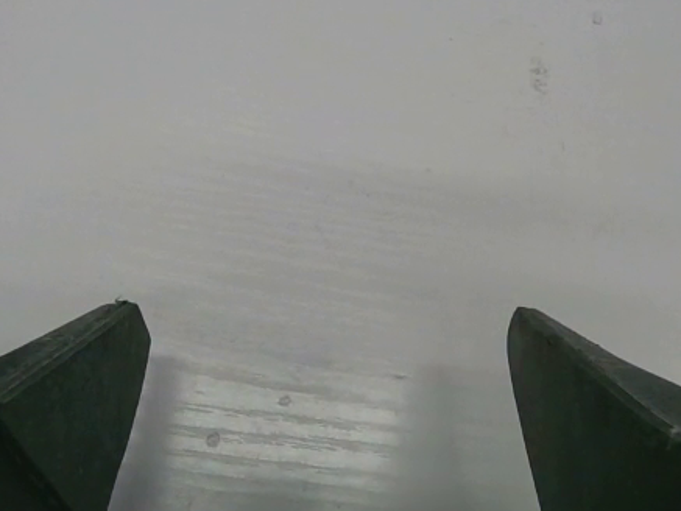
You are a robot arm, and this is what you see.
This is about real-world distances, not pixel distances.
How far apart, point to point, are point column 86, row 324 and point column 31, row 315? Roughly is fine.
67 millimetres
Which one's further back, point column 86, row 324 or point column 234, row 164?
point column 234, row 164
Any idea how far point column 491, row 457 is from point column 203, row 153? Roughly is fine.
120 millimetres
